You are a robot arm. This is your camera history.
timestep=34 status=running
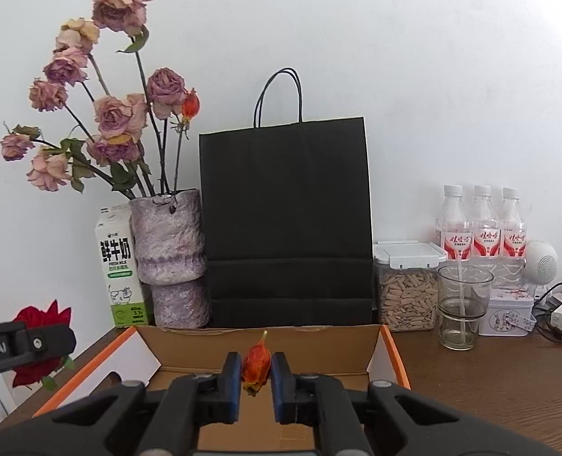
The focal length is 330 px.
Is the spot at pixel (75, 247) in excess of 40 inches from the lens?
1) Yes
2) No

2

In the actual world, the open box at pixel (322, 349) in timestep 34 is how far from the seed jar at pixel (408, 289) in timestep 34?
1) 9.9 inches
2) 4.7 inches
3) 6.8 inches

3

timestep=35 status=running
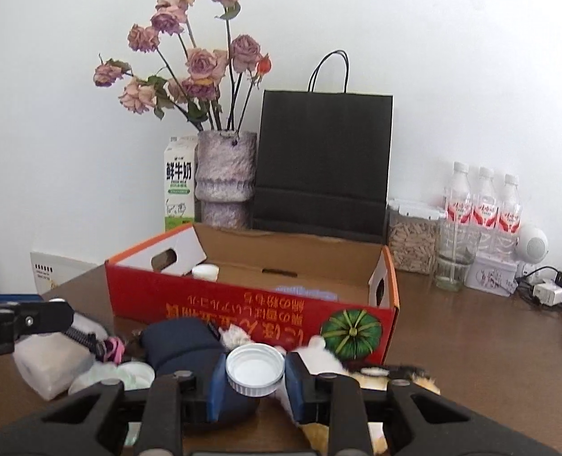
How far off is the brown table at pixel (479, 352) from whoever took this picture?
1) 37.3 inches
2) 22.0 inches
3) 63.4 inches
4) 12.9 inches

4

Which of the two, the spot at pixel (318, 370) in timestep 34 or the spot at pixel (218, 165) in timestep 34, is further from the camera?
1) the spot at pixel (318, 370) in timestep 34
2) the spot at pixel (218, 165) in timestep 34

2

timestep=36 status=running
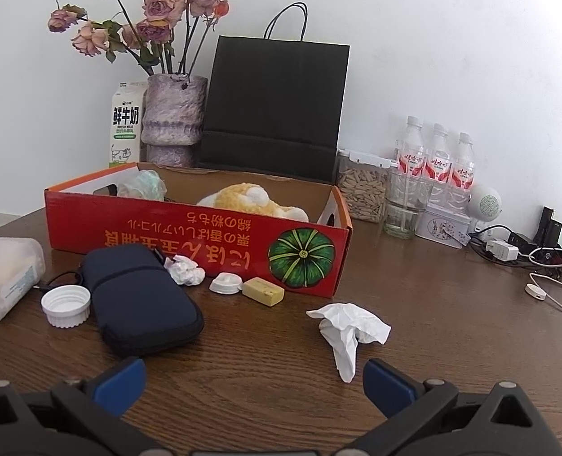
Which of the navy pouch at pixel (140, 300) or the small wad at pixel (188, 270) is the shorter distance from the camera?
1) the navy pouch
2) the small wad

1

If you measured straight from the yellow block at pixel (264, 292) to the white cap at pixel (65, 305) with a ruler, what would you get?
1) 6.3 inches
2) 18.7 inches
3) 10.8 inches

1

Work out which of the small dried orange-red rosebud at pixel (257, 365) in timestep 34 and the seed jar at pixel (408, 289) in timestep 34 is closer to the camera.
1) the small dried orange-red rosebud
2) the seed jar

1

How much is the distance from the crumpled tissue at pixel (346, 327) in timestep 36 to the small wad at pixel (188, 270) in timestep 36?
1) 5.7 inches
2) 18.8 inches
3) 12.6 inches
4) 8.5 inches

1

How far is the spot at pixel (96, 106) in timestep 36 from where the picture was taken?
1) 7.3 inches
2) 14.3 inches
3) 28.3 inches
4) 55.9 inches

3

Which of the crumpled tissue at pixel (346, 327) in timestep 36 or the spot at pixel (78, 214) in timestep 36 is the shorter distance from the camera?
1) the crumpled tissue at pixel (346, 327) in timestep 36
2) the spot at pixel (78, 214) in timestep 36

1

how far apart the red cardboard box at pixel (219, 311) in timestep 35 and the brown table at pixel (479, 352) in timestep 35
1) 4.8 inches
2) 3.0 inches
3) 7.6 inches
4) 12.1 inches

4

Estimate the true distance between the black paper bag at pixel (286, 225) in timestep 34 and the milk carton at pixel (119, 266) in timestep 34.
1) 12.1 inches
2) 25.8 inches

1

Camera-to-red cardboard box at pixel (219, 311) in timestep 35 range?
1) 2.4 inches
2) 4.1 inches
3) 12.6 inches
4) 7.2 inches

3

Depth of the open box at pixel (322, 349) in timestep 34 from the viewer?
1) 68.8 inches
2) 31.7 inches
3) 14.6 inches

3

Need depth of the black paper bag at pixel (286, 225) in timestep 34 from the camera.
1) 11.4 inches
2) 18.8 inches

2

